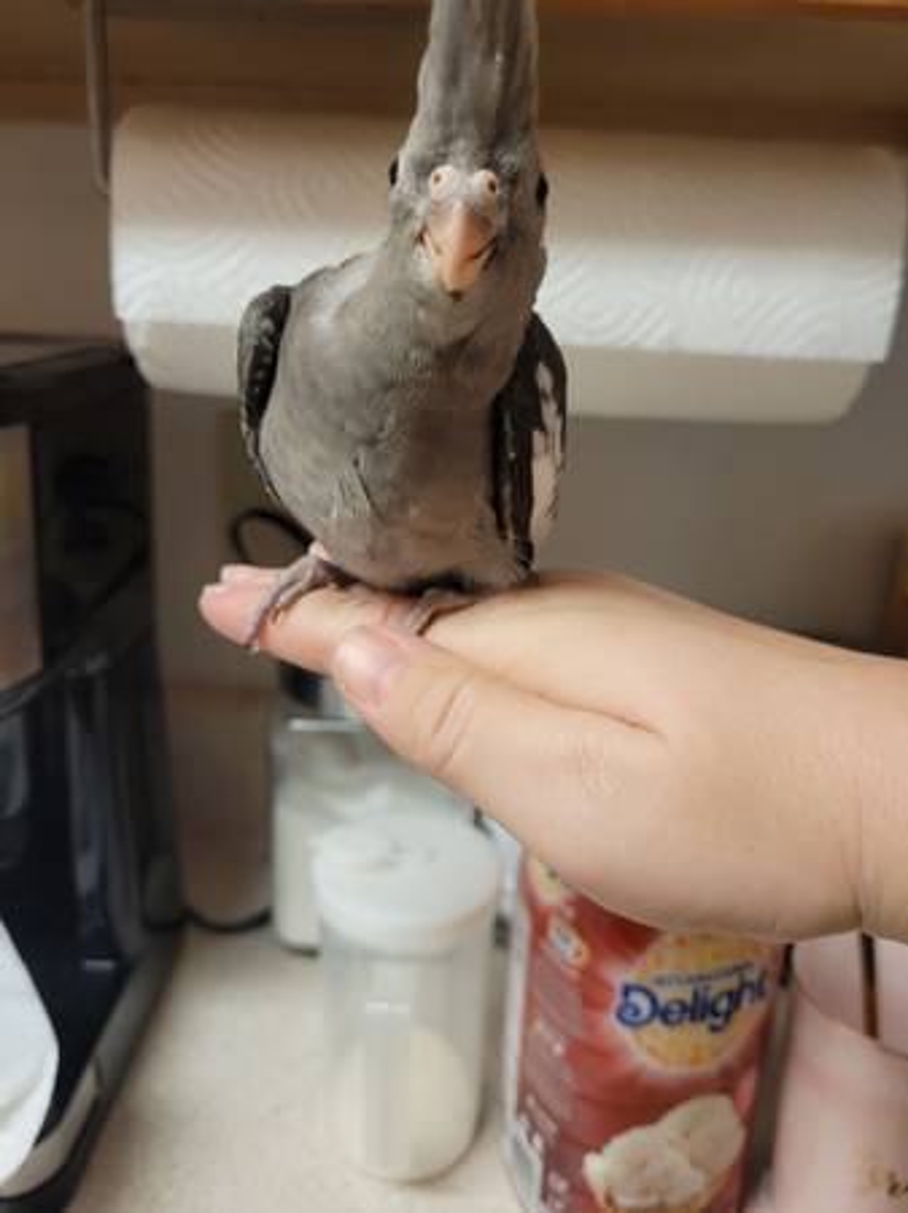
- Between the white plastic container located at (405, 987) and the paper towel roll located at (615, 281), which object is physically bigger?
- The paper towel roll.
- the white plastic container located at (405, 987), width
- 0.062 m.
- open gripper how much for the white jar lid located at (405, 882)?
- 0.068 m.
